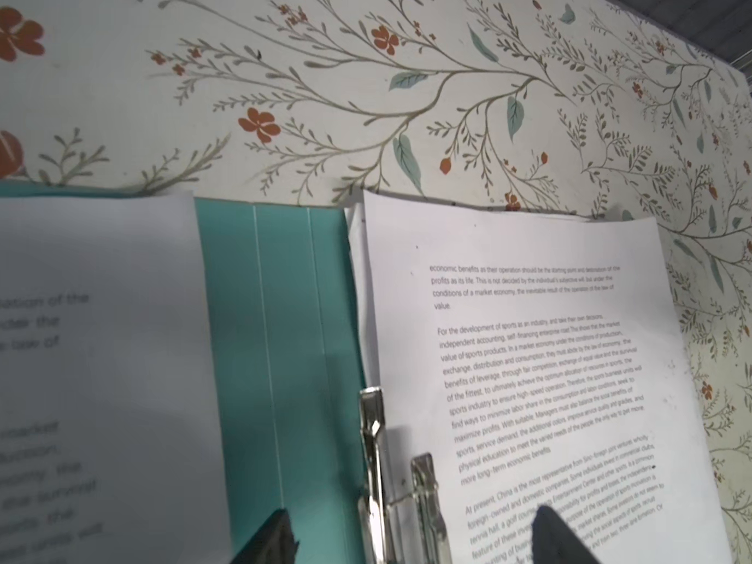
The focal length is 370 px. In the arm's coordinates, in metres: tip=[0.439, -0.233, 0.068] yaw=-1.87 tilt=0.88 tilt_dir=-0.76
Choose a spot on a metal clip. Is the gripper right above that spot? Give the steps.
Metal clip: at (380, 501)
Going straight down, the gripper lands at: (345, 503)
Gap right in the image ≈ 0.010 m
Gap up in the image ≈ 0.001 m
Image right, in the arm's axes = (cos(yaw), sin(yaw)) = (cos(-1.87), sin(-1.87)) = (-0.295, -0.956)
Image up, in the arm's axes = (-sin(yaw), cos(yaw)) = (0.956, -0.295)
Move = gap right · image right + gap up · image up = 0.010 · (-0.295, -0.956) + 0.001 · (0.956, -0.295) = (-0.002, -0.010) m
Goal = tip + move = (0.439, -0.233) + (-0.002, -0.010) = (0.437, -0.243) m
Distance to move = √((-0.002)² + (-0.010)²) = 0.010 m
Lined up (within 0.02 m)? 0.010 < 0.02, so yes
